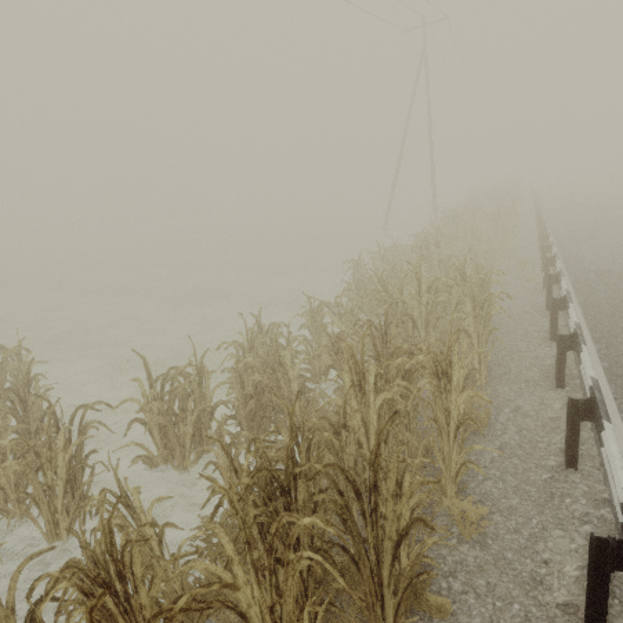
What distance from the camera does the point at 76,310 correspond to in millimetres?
19134

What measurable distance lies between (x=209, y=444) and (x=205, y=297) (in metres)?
13.0

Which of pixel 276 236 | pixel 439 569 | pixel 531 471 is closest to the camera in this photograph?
pixel 439 569

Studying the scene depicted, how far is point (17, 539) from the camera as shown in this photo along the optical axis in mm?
5739

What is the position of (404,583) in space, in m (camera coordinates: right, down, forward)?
(0.68, 1.97, 3.20)

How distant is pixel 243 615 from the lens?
277 cm

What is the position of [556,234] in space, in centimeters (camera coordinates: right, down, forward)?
(1108, -351, 1919)

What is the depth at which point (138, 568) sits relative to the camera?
2827 mm

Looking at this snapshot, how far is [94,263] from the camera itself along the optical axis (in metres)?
32.2

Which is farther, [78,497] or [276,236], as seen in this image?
[276,236]

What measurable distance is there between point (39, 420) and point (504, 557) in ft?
21.2

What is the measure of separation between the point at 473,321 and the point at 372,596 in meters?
4.55

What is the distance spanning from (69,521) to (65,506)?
13.9 inches

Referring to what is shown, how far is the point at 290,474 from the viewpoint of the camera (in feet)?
9.91

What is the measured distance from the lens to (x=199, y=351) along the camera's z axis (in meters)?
12.6

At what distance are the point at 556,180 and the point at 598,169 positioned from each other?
15287 mm

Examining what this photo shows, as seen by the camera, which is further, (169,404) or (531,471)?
(169,404)

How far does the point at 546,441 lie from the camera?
541cm

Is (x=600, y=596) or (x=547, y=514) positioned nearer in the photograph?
(x=600, y=596)

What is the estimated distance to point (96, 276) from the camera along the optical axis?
26.8 metres

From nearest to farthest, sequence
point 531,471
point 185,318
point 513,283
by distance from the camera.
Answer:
point 531,471
point 513,283
point 185,318
